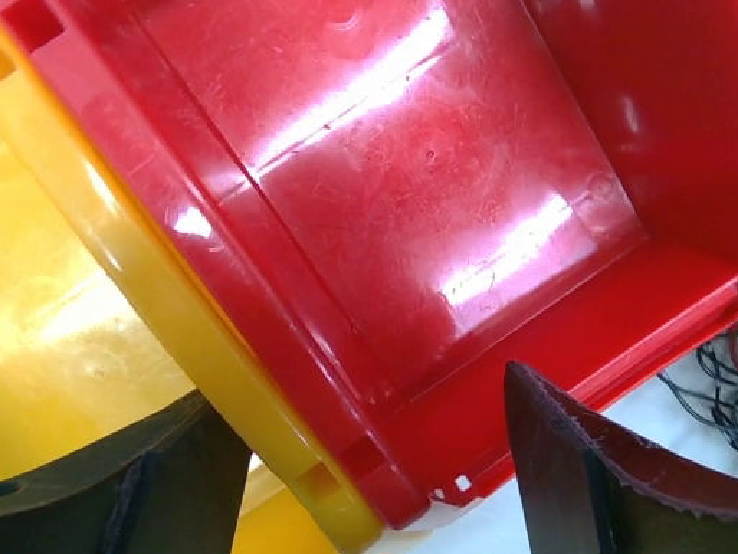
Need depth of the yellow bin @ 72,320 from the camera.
17.5 centimeters
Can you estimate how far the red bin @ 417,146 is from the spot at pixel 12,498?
14.2 centimeters
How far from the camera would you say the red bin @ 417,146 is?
17.9 centimeters
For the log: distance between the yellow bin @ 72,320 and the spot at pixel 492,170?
13.9 centimeters
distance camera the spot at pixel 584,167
18.6 centimeters
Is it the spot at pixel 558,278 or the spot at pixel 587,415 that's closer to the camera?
the spot at pixel 587,415
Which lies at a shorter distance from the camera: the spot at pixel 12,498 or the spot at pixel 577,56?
the spot at pixel 12,498
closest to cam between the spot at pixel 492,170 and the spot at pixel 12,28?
the spot at pixel 12,28
